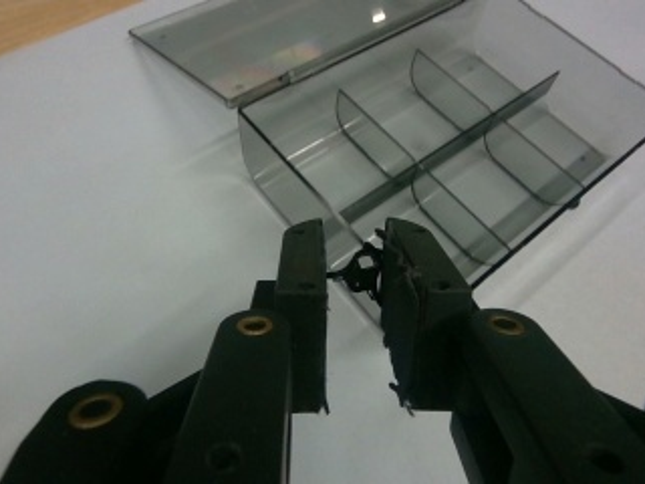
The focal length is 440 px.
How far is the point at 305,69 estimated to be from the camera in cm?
20.8

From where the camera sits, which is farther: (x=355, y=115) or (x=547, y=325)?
(x=355, y=115)

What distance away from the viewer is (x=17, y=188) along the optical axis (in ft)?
0.71

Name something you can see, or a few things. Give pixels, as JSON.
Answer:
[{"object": "smoky clear box", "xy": [448, 130]}]

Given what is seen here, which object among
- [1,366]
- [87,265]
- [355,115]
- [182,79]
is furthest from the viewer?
[182,79]

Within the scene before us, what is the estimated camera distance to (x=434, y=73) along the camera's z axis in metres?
0.26

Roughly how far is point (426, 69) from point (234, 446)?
25.3 cm

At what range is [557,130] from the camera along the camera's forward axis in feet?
0.87

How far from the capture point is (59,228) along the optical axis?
0.21m

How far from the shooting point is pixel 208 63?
0.872 feet

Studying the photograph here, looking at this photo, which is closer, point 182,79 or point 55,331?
point 55,331

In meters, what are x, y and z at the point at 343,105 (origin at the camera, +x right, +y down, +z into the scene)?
(0.011, -0.073, 0.234)

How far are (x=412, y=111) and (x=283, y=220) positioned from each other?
10.6 centimetres

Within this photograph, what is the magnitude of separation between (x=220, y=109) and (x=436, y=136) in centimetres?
12.5

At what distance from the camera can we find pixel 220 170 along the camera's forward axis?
0.23 metres

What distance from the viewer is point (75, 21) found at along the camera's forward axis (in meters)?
0.30

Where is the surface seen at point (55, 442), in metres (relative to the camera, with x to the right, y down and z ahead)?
(-0.033, 0.025, 0.053)

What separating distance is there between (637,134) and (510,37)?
0.298 ft
